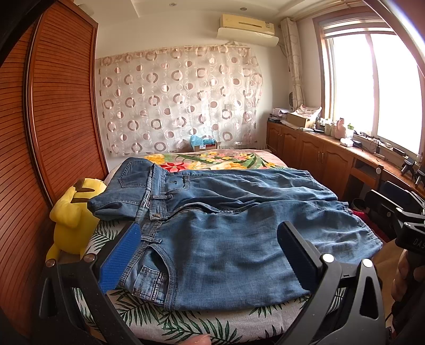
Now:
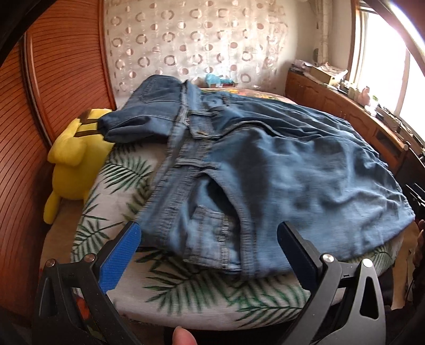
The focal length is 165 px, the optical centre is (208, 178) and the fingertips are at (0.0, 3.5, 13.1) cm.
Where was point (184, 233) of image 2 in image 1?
[133, 280]
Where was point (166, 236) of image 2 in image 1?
[124, 281]
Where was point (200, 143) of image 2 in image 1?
[154, 223]
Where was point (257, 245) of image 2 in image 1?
[177, 291]
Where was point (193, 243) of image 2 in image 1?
[137, 286]
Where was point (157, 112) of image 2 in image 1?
[128, 198]
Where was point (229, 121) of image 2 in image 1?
[179, 203]
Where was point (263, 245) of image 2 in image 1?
[182, 292]
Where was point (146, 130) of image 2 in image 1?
[119, 213]
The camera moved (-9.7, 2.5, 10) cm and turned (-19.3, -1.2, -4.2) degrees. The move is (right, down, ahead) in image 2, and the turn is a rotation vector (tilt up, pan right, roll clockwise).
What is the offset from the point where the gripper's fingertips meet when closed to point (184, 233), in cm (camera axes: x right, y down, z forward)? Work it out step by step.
Same point in image 1: (133, 280)
Lens distortion: too large to triangulate
Depth ≈ 14.1 cm
Right of the camera ≈ -2.1 cm
Down from the camera ≈ 5.0 cm
Offset = (right, down, depth) − fingertips = (-2.1, 5.0, 14.1) − (0.0, 3.5, 13.1) = (-2.1, 1.5, 1.0) cm
Between the fingers? maybe
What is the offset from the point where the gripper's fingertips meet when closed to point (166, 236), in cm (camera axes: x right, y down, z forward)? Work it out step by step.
Same point in image 1: (124, 281)
Lens distortion: too large to triangulate
Depth ≈ 13.4 cm
Right of the camera ≈ -3.6 cm
Down from the camera ≈ 5.0 cm
Offset = (right, down, depth) − fingertips = (-3.6, 5.0, 13.4) − (0.0, 3.5, 13.1) = (-3.6, 1.5, 0.3) cm
Between the fingers? maybe
